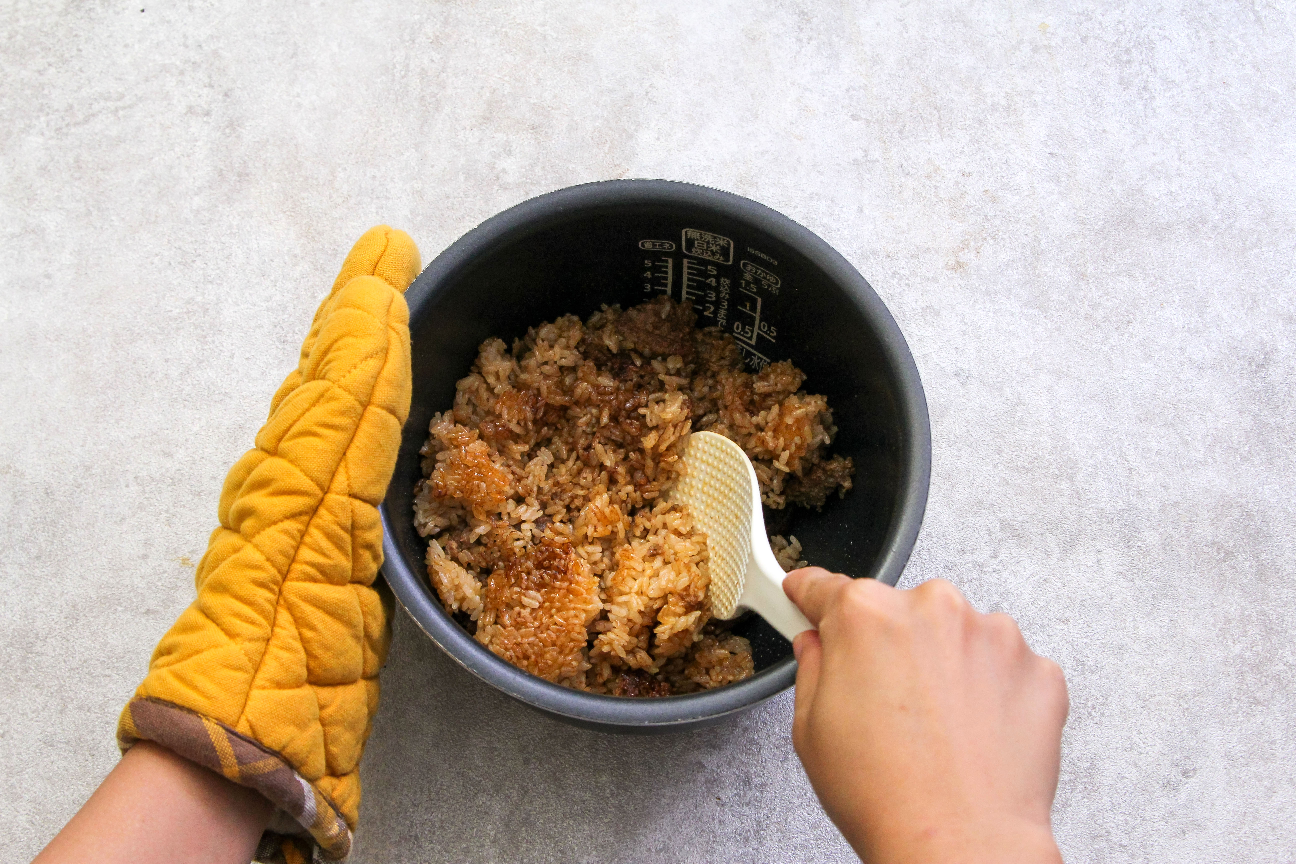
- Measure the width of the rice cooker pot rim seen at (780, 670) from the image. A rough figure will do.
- approximately 205 millimetres
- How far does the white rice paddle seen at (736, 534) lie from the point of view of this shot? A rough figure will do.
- approximately 482 millimetres
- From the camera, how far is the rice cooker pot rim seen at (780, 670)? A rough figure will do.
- approximately 416 millimetres
